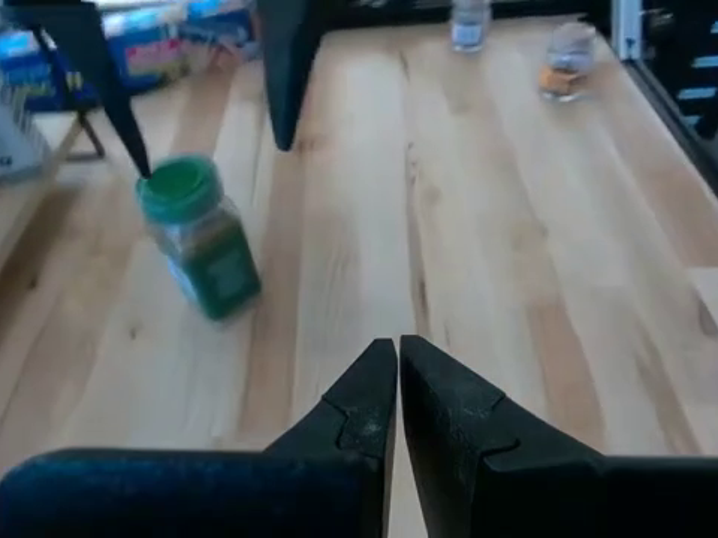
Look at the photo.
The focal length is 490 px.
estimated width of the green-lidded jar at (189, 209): 1.8 in
